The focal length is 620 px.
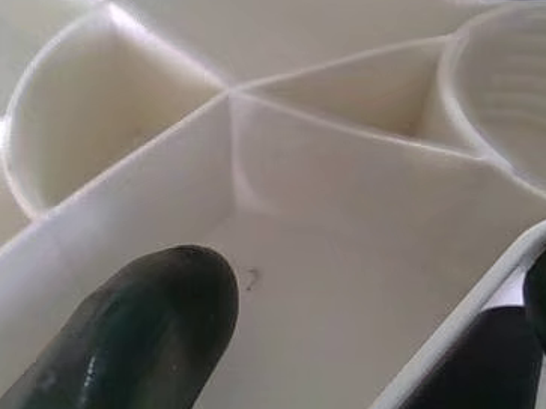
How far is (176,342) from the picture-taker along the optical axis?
3.06 inches

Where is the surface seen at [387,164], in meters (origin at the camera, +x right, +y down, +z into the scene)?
(0.021, -0.007, 0.113)

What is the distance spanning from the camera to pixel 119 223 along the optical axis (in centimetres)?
9.9

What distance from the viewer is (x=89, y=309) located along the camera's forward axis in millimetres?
74

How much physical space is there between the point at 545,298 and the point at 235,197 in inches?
2.47

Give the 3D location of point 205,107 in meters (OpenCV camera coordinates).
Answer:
(-0.012, -0.017, 0.112)

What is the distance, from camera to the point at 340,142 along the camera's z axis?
0.369 ft

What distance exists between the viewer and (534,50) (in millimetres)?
128

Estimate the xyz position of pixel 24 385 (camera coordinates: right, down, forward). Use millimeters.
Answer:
(-25, 19, 64)

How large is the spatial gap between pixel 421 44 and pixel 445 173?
30 millimetres

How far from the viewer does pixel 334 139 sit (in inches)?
4.42

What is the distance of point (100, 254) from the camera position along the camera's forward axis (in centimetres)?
9.6

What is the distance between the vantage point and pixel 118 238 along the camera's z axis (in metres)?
0.099

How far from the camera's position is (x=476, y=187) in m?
0.107
